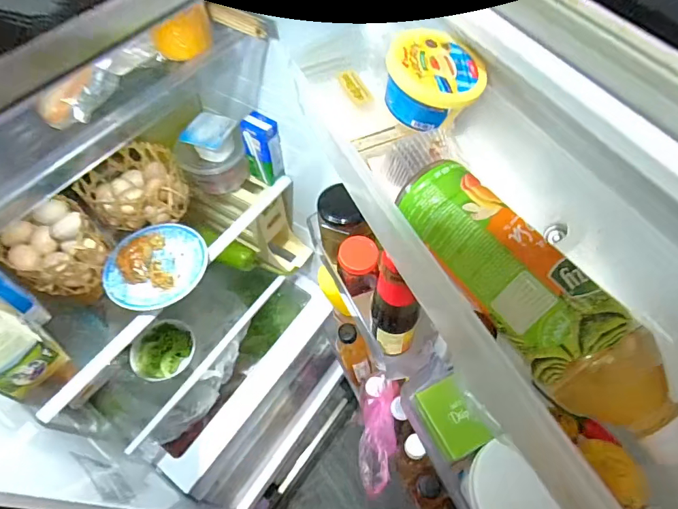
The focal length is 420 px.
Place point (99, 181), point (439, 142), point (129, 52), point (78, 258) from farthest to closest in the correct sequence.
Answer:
1. point (99, 181)
2. point (78, 258)
3. point (129, 52)
4. point (439, 142)

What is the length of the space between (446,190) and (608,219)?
0.383ft

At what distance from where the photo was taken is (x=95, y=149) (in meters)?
0.421

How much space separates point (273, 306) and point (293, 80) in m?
0.654

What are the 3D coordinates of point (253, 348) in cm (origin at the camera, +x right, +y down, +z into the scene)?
(-22.2, 24.3, 110.3)

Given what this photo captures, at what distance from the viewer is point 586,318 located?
21.5 centimetres

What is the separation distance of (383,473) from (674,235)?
1.668 ft

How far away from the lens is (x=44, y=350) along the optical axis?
20.97 inches

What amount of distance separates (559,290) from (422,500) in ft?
1.779

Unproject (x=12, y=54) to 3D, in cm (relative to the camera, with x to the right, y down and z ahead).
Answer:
(-12.0, -7.3, 15.5)

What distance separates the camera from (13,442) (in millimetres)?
501

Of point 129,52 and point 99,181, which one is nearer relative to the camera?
point 129,52

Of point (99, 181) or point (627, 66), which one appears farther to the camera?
point (99, 181)

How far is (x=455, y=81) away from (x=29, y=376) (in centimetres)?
59.5

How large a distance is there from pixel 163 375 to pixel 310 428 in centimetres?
61.6

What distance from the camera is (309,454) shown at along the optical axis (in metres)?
1.208

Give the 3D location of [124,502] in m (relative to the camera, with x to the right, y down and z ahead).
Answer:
(-0.309, 0.357, 0.610)

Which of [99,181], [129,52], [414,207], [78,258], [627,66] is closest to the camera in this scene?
[627,66]

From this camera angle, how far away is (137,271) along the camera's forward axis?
1.988 ft

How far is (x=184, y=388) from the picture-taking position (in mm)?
781

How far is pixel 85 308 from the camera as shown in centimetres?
74.7

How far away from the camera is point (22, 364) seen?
1.706 ft
